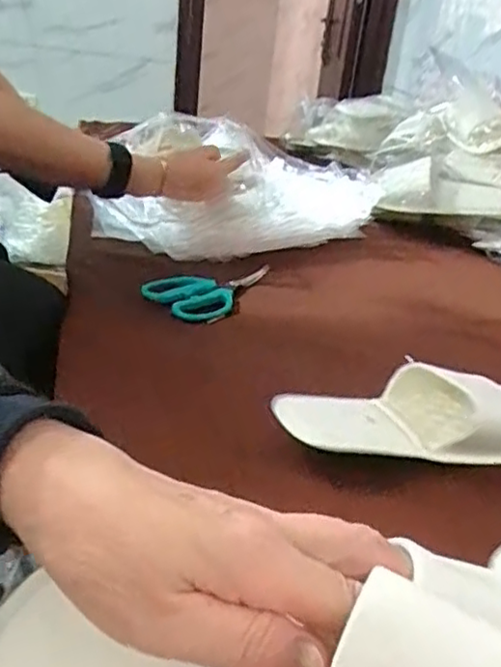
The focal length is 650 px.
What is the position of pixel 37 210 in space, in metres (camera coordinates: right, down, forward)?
(-0.775, -0.446, 2.396)

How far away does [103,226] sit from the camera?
827mm

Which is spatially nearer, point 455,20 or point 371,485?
point 371,485

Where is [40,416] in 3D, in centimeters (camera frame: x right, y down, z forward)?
(-8.0, 3.1, 24.9)

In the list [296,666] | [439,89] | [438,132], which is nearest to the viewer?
[296,666]

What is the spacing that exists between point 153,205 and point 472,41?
2.02 meters

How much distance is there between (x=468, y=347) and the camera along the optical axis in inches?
25.80

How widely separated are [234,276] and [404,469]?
34.4 centimetres

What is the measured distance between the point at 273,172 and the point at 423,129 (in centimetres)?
29.9

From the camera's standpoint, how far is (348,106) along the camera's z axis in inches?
50.01

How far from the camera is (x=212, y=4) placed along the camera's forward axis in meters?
2.49

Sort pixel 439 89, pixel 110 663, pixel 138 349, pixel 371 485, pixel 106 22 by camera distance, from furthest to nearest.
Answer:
pixel 106 22 > pixel 439 89 > pixel 138 349 > pixel 371 485 > pixel 110 663

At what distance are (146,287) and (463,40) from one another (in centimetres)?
218.7

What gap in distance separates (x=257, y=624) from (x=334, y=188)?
0.83 meters

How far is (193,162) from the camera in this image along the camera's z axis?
768mm

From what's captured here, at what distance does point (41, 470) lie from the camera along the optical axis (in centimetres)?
23.1

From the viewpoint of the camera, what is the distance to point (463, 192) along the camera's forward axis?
973 mm

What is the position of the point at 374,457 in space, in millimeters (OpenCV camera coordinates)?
(86, 86, 449)

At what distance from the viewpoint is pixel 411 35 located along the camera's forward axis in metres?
2.54

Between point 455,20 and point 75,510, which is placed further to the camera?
point 455,20

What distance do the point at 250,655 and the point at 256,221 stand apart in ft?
2.25

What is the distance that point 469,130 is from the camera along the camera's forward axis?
1053 mm

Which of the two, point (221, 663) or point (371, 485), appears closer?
point (221, 663)
